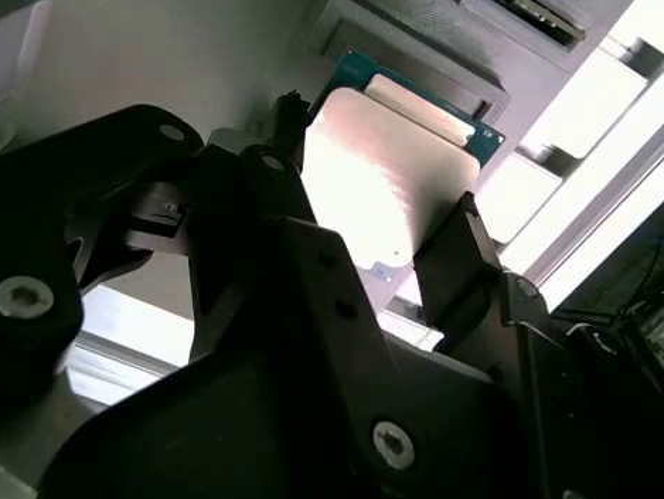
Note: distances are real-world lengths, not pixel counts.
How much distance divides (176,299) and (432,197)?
0.378ft

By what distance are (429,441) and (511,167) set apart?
13.8 centimetres

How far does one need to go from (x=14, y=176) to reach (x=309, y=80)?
100 mm

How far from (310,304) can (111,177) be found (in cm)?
4.0

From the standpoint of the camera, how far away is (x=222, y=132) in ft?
0.406

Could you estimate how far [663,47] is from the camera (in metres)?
0.164

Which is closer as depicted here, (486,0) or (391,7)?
(486,0)

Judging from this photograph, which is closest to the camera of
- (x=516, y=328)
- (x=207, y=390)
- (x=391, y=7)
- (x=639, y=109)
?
(x=207, y=390)

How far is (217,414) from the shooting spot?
0.217 ft

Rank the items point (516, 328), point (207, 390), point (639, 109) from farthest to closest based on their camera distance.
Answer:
point (639, 109)
point (516, 328)
point (207, 390)

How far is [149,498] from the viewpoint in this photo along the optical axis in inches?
2.17

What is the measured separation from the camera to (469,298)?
13.0cm

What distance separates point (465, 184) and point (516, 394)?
69mm

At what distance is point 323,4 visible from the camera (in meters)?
0.144

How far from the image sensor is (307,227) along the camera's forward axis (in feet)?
0.308

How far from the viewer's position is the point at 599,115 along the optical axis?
177 mm

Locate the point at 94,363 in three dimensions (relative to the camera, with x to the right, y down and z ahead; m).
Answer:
(-0.103, 0.049, 0.244)

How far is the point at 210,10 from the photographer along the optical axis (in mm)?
151

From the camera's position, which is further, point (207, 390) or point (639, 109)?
point (639, 109)

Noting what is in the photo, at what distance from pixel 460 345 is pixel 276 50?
3.78 inches

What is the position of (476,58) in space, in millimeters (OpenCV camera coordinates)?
(42, -55, 158)

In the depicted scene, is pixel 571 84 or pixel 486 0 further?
pixel 571 84

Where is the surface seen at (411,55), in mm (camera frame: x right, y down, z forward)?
(21, -52, 148)
